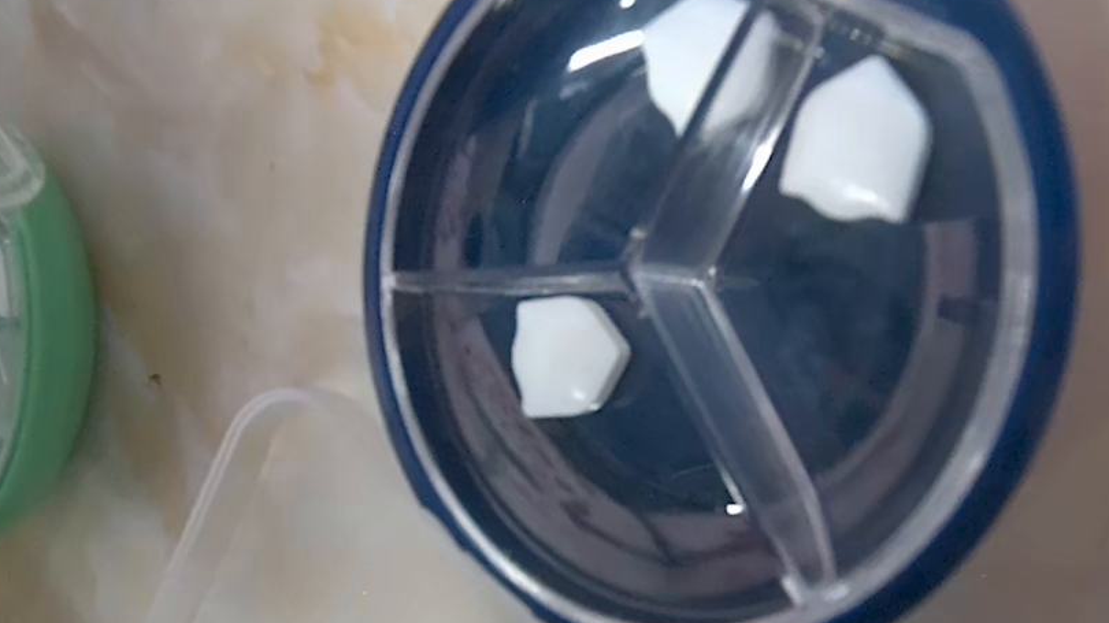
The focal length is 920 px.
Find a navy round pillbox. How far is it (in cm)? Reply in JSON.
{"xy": [726, 269], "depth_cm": 9.6}
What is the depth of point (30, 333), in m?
0.145
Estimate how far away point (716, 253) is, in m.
0.097
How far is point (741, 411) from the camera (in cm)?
9.5
